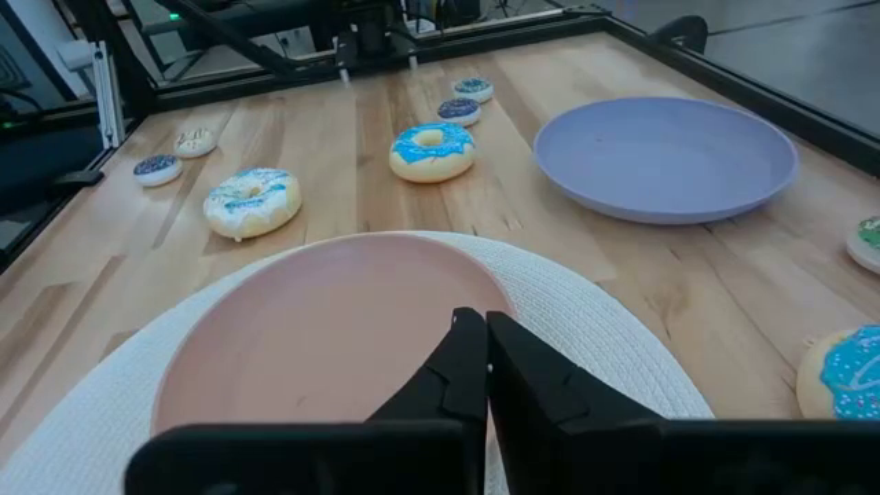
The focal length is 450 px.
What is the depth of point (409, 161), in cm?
41.3
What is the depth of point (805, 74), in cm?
230.5
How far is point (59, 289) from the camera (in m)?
0.369
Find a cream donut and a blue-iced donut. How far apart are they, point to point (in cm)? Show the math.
Cream donut: pixel (255, 201), depth ≈ 38.3 cm
Blue-iced donut: pixel (432, 150), depth ≈ 41.3 cm
Gap in the image plane ≈ 16.0 cm
Depth gap = 41.3 − 38.3 = 3.0 cm
Straight-line distance = √(gap in the image plane² + depth gap²) = √(16.0² + 3.0²) = 16.3 cm
